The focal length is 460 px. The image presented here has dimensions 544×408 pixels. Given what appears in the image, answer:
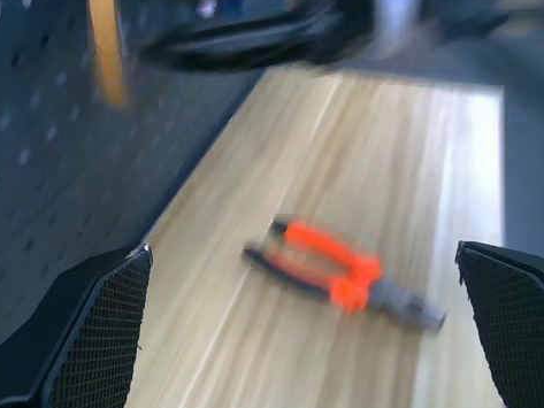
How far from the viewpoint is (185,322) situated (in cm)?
32.1

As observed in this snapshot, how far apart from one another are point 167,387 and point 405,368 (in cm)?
15.3

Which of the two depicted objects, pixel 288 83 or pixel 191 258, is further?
pixel 288 83

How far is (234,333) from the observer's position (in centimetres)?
31.3

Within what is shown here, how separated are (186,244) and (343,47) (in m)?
0.218

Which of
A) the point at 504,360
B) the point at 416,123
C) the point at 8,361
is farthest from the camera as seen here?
the point at 416,123

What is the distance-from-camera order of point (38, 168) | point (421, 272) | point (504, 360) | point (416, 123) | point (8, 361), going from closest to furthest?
1. point (8, 361)
2. point (504, 360)
3. point (38, 168)
4. point (421, 272)
5. point (416, 123)

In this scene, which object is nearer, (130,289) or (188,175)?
(130,289)

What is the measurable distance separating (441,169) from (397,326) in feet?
0.573

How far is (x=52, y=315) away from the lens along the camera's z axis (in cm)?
6.8

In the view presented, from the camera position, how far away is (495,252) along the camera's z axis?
9.3 cm

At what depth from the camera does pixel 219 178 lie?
0.426m

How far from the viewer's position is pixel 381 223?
37.6 centimetres

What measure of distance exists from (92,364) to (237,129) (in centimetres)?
42.5

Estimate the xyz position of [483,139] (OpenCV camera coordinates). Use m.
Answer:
(0.208, -0.063, 0.448)

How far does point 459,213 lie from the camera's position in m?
0.381

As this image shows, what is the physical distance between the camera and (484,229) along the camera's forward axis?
367 millimetres

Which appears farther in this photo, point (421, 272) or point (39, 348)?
point (421, 272)

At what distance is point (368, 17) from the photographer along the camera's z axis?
20.1 cm

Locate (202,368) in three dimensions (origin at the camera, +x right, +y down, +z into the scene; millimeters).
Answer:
(-45, 109, 297)

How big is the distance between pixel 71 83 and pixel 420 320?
10.32 inches

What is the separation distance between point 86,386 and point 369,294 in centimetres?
27.0

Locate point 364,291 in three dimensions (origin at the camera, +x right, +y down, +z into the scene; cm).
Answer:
(6.5, 6.2, 31.9)
